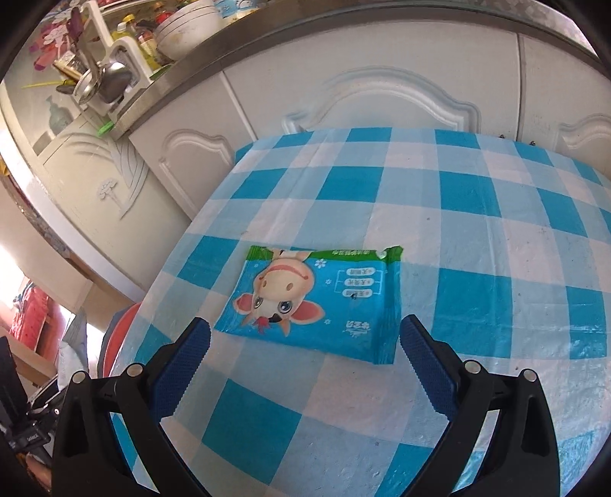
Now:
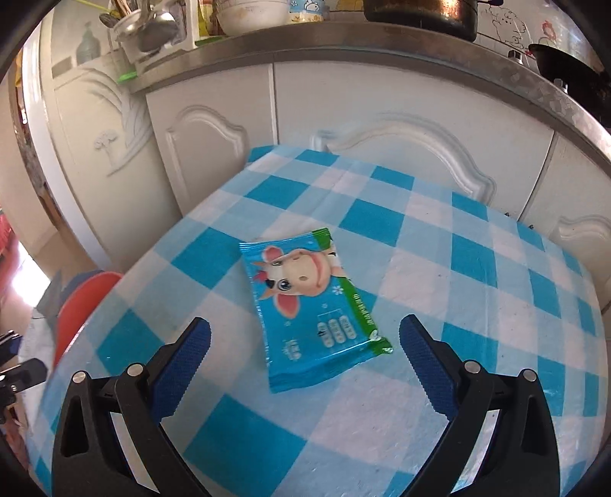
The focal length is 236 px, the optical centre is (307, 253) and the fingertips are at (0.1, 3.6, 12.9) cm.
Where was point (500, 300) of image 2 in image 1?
[506, 230]
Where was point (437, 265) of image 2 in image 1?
[424, 208]
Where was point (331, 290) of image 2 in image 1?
[314, 264]
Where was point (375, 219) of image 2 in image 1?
[353, 180]
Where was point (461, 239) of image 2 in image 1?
[450, 174]
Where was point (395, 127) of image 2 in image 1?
[355, 86]
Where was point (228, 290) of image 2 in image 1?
[224, 287]
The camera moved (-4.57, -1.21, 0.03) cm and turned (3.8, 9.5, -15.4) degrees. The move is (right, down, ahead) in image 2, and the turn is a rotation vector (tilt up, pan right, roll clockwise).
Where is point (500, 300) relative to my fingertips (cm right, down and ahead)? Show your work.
Same point in image 1: (506, 230)
Lens distortion: too large to triangulate
Estimated depth ≈ 15.8 cm
Right of the camera ≈ 17.7 cm
Down from the camera ≈ 4.3 cm
Offset = (right, down, depth) - fingertips = (17.7, 4.3, 15.8) - (0.1, 3.6, 12.9) = (17.6, 0.7, 2.9) cm
Would the fingertips close on that exact spot? no
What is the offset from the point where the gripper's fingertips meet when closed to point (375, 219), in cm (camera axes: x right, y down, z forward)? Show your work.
Same point in image 1: (353, 180)
Lens distortion: small
Without the rotation = (353, 180) rotated by (-3.8, -9.5, 15.4) degrees = (328, 207)
Shift in x = 328 - 375 = -47 px
Pixels from centre = 328 - 307 = 21 px
Depth = (focal length × move right - pixels from centre × move ahead) / shift = (236 × (-4.57) - 21 × 0.03) / (-47) = (-1078.52 - 0.63) / (-47) = -1079.15 / (-47) = 23.0 cm
Right of the camera ≈ 7.0 cm
Down from the camera ≈ -3.4 cm
Offset = (right, down, depth) - fingertips = (7.0, -3.4, 23.0) - (0.1, 3.6, 12.9) = (6.9, -7.0, 10.1) cm
Would the fingertips close on that exact spot? no
